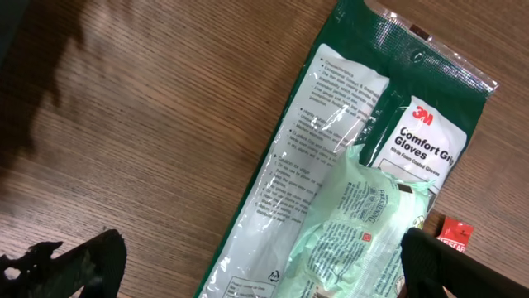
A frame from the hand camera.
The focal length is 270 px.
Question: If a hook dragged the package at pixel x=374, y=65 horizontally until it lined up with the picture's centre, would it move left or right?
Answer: Left.

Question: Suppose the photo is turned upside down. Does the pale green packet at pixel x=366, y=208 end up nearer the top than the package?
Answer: Yes.

